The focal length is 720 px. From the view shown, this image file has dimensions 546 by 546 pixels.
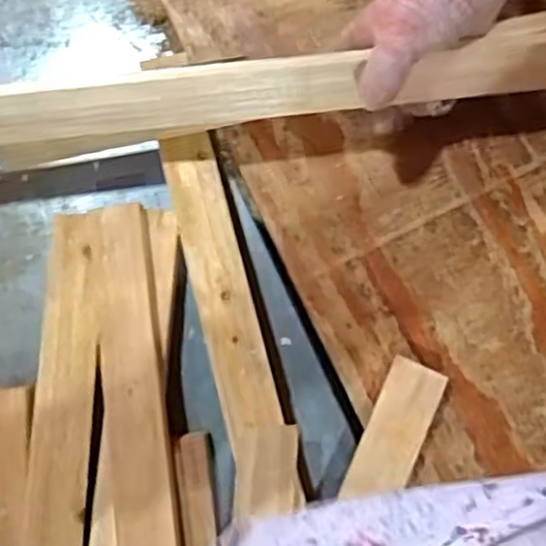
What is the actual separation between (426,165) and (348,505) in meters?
0.281

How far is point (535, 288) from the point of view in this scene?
0.543 meters

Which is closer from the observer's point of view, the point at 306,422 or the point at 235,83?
the point at 235,83

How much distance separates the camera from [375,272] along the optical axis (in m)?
0.549

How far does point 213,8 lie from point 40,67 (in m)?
0.149

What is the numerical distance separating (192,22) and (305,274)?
218 mm

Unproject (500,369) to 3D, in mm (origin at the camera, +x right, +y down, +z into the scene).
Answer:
(172, 69, 547)

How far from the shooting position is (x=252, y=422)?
51.2cm

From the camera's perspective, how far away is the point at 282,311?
573 mm

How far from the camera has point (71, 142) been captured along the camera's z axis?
505mm

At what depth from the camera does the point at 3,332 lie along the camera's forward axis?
57.9cm

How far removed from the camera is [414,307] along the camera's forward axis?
21.60 inches

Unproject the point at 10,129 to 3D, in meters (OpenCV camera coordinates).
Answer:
(-0.177, -0.100, 0.492)

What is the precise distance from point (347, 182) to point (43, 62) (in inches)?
10.45

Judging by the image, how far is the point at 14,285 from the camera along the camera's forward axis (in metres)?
0.581

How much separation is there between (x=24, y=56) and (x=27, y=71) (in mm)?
13

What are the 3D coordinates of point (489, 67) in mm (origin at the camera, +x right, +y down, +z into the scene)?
(150, -143, 473)

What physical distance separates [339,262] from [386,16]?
7.42 inches

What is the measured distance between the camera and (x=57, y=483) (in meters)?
0.531
